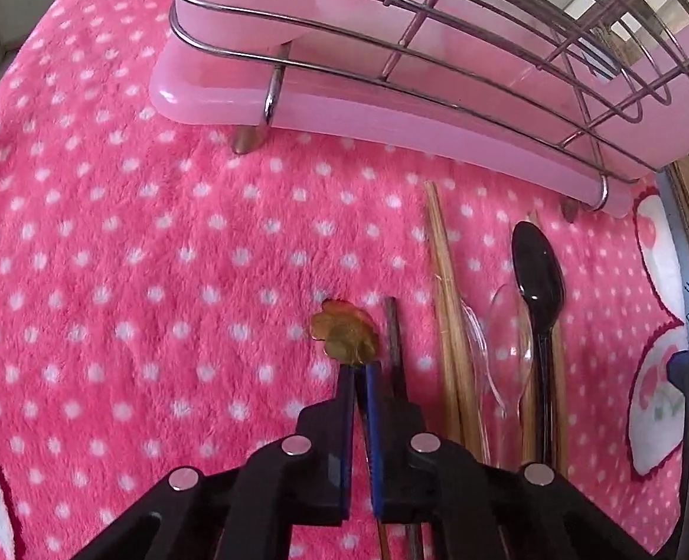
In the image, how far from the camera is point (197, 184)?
13.5 centimetres

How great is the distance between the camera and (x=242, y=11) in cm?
8.7

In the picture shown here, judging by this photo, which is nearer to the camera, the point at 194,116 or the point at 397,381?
the point at 194,116

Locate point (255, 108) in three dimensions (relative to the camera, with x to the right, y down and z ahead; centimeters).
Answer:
(-3.1, -5.9, 11.4)

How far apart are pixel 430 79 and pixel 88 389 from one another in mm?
178

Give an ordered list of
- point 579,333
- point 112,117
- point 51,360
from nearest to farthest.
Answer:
1. point 51,360
2. point 112,117
3. point 579,333

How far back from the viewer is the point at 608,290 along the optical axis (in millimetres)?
190

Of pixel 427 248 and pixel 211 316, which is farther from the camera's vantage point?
pixel 427 248

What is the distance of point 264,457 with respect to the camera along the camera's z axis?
77 mm

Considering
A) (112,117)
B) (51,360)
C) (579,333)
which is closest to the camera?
(51,360)

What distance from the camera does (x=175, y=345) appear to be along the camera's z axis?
0.117 m

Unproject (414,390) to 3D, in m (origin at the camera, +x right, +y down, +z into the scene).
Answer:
(0.028, 0.044, 0.139)

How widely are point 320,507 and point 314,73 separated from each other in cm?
13.5

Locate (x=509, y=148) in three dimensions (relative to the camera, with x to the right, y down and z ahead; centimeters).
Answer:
(7.2, -5.8, 14.2)

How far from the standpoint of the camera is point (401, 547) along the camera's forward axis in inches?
4.73

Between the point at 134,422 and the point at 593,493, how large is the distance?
0.242 m

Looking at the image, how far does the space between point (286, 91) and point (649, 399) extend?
29.6 centimetres

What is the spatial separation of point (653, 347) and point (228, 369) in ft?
0.910

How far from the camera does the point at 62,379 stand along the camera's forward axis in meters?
0.099

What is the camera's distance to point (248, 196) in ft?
0.457

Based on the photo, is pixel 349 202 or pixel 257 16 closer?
pixel 257 16

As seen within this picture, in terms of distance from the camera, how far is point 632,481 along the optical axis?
166mm

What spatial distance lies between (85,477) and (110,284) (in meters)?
0.074
